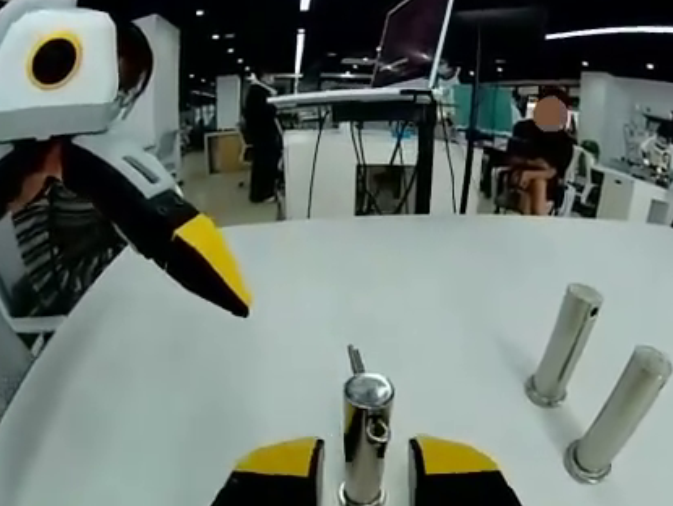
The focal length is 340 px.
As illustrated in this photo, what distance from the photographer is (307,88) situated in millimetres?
4905

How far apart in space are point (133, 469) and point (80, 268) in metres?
0.707

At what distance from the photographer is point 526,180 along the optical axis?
1.811m

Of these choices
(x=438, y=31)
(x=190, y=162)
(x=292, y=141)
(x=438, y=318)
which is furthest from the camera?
(x=190, y=162)

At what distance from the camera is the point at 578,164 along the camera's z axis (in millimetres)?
2723

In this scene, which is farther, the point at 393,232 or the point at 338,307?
the point at 393,232

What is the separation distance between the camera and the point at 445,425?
0.140m

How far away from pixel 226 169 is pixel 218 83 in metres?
1.454

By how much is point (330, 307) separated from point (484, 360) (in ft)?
0.370

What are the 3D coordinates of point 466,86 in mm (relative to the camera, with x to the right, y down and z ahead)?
(676, -905, 1594)

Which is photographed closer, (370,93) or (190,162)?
(370,93)

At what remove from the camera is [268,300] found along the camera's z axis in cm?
25.2

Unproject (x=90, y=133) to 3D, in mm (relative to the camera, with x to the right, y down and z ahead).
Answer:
(-130, -67, 141)

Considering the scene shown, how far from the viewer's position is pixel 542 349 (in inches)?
7.47

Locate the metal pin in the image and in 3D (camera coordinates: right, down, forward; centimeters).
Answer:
(368, 433), at (0.8, 4.7, 8.0)

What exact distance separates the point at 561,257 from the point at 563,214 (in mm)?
2050

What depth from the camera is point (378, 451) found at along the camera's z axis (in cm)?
8.6

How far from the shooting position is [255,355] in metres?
0.192
